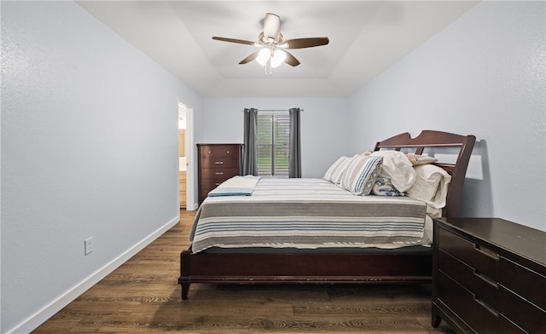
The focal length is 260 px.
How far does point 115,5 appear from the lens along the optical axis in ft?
6.95

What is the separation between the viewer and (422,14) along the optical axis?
7.45 feet

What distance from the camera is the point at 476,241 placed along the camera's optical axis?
1.29m

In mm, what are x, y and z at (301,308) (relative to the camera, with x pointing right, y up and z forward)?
(201, -994, 1822)

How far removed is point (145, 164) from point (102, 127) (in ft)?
2.72

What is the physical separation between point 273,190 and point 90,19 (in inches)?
82.0

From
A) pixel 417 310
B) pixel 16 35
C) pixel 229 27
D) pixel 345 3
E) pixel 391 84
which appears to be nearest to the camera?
pixel 16 35

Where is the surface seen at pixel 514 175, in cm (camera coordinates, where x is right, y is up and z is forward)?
(160, -5, 172)

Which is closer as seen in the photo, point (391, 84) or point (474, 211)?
point (474, 211)

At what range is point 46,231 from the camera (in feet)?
5.60

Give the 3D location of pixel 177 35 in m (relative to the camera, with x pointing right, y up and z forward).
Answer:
(-1.04, 1.42, 2.80)

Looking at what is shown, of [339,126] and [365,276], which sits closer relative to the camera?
[365,276]

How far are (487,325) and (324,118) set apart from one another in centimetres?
449

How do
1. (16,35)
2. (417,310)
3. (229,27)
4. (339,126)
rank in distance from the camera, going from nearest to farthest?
1. (16,35)
2. (417,310)
3. (229,27)
4. (339,126)

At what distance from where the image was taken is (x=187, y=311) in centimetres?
179

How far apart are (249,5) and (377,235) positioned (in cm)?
225

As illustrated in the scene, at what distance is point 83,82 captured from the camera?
6.63ft

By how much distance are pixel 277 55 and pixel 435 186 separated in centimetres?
192

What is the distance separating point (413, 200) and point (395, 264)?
496mm

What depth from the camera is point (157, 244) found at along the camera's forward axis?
10.2 ft

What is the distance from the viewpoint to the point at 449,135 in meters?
2.24

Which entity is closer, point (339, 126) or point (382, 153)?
point (382, 153)

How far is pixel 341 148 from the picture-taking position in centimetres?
538
